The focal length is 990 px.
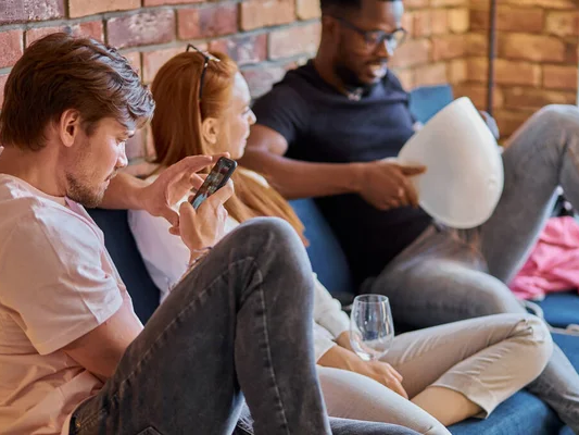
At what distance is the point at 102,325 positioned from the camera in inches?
58.5

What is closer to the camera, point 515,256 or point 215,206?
point 215,206

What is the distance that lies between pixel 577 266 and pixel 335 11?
3.26ft

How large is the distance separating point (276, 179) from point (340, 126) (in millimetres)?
308

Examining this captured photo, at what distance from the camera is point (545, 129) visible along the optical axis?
8.53ft

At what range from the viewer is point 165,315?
4.65 feet

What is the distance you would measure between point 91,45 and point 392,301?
123cm

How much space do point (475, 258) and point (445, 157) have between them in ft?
1.05

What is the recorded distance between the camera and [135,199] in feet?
6.23

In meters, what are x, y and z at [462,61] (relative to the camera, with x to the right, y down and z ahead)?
(0.66, -0.60, 3.79)

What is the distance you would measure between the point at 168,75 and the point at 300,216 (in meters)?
0.63

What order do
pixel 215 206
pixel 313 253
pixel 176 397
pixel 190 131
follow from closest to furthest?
pixel 176 397 < pixel 215 206 < pixel 190 131 < pixel 313 253

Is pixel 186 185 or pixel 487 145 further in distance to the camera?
pixel 487 145

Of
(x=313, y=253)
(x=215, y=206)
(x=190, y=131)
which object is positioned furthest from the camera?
(x=313, y=253)

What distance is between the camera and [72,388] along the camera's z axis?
1.51m

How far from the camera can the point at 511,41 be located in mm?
3701

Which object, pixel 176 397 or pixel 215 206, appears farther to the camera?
pixel 215 206

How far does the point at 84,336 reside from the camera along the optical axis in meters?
1.48

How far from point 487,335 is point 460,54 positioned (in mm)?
1882

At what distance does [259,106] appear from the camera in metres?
2.58

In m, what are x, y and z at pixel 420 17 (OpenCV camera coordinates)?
(0.46, -0.70, 3.49)

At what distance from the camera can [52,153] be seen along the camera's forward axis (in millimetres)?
1519

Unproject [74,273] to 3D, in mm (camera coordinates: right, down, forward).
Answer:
(-315, 82, 1450)
